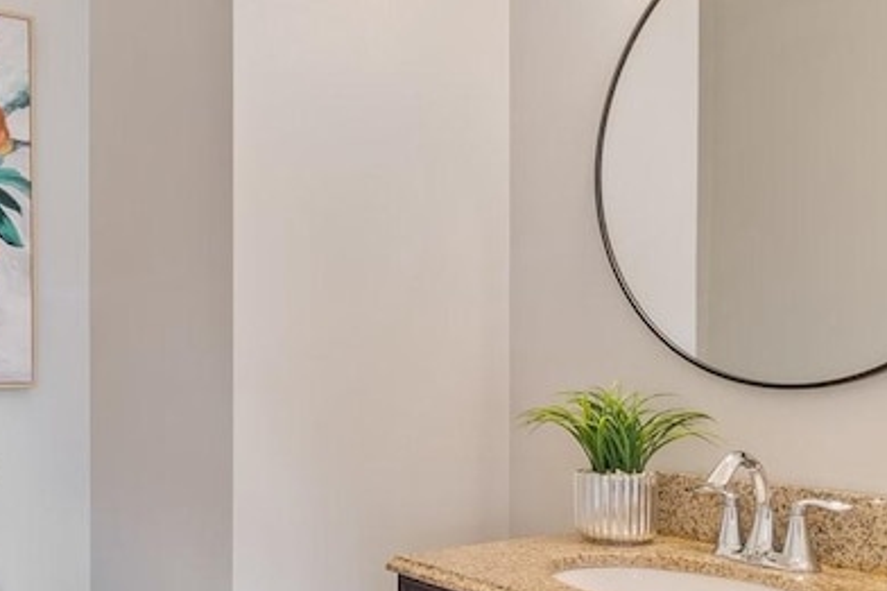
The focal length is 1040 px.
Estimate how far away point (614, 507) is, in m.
1.648
